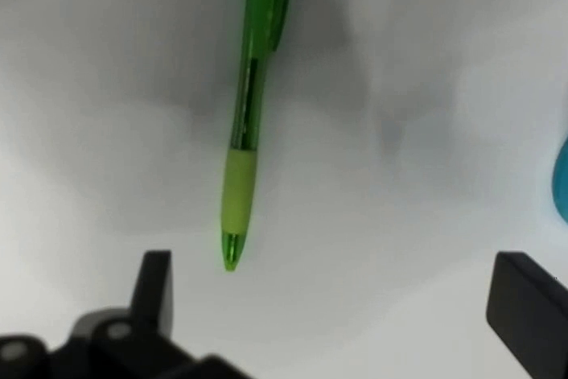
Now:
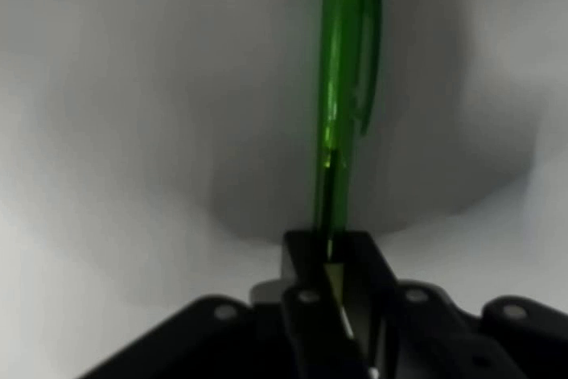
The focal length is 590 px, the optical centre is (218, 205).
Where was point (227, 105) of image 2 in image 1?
[217, 37]
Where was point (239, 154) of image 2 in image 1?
[226, 76]
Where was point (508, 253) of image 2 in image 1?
[429, 160]
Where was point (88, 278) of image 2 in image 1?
[111, 173]
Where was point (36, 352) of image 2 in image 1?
[70, 232]
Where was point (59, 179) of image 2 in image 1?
[91, 93]
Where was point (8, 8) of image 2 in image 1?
out of view
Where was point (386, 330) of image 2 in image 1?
on the gripper
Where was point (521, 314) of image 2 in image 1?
on the gripper
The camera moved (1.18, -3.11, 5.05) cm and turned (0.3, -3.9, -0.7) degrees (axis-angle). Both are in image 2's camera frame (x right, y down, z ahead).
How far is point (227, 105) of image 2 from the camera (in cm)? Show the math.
Same point in image 1: (217, 37)
Lens distortion: small
With the camera's turn undone = (217, 37) rotated by (-0.3, 3.9, 0.7) degrees = (259, 40)
Parallax in y = 40 − 105 = -65 px
Pixels from centre = 40 − 205 = -165 px
Depth = (focal length × move down − pixels from centre × move ahead) ÷ parallax = (590 × (-3.11) − (-165) × 5.05) ÷ (-65) = (-1834.9 − (-833.25)) ÷ (-65) = -1001.65 ÷ (-65) = 15.4 cm
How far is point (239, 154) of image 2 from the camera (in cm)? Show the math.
Same point in image 1: (226, 76)
Lens distortion: small
With the camera's turn undone = (226, 76) rotated by (-0.3, 3.9, 0.7) degrees = (268, 79)
Parallax in y = 79 − 154 = -75 px
Pixels from centre = 79 − 205 = -126 px
Depth = (focal length × move down − pixels from centre × move ahead) ÷ parallax = (590 × (-3.11) − (-126) × 5.05) ÷ (-75) = (-1834.9 − (-636.3)) ÷ (-75) = -1198.6 ÷ (-75) = 16.0 cm
